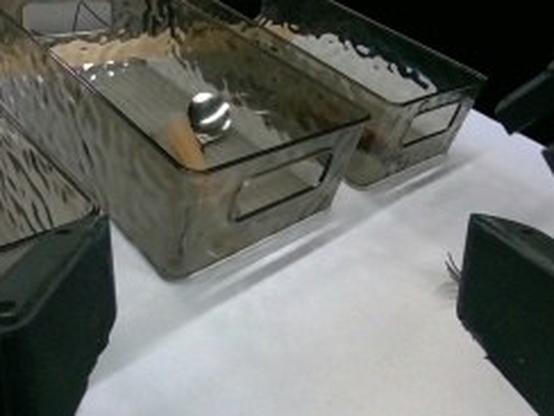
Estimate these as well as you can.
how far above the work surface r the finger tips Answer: The tips are 13.4 cm up.
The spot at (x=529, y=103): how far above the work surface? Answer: Its height is 10.1 cm.
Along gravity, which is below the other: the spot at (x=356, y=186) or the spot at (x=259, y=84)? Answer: It's the spot at (x=356, y=186).
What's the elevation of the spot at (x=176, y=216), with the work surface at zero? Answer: It's 4.7 cm up.
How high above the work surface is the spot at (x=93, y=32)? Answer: Its height is 3.0 cm.
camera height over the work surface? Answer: The camera is at 20.7 cm.
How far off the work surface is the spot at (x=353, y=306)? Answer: Its height is 0.0 cm.
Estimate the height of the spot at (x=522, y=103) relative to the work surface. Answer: It's 9.9 cm up.
